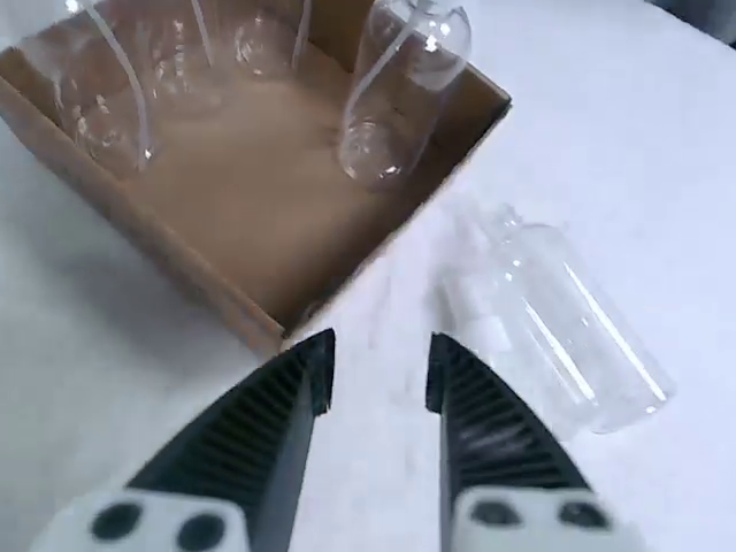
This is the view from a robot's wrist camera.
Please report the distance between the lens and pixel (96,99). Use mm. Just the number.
253
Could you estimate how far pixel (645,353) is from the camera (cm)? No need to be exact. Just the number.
27
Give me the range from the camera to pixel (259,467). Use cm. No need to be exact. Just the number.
9
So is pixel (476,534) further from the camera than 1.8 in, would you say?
yes
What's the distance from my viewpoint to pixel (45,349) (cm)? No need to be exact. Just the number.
20
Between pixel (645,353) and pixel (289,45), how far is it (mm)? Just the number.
253
